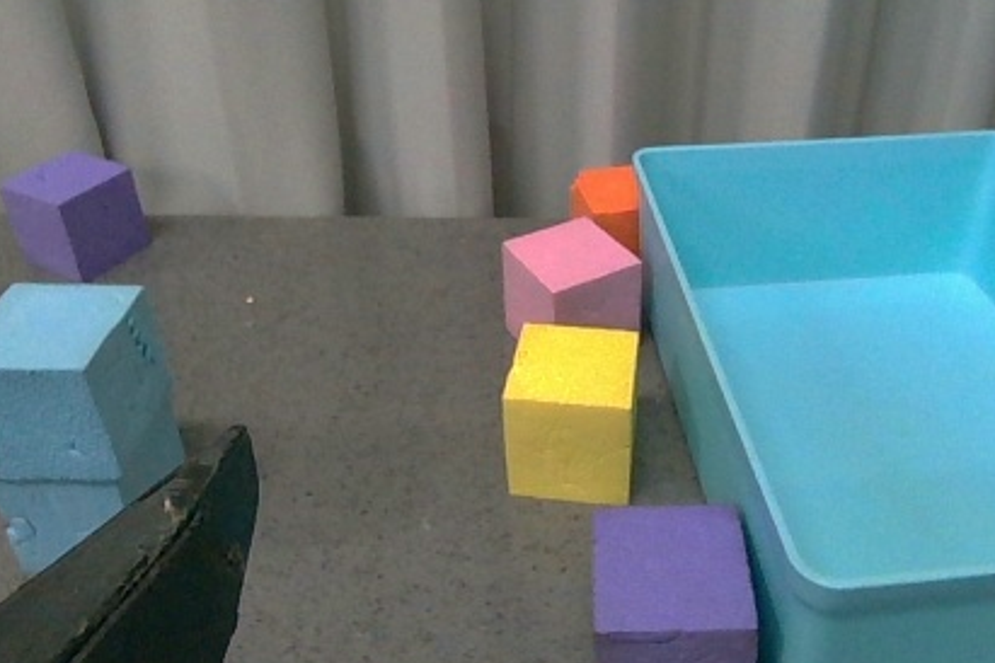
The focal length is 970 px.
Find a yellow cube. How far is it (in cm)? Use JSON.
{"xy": [570, 393], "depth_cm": 43.9}
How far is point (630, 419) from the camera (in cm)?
43.4
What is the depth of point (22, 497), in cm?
40.7
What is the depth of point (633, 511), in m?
0.381
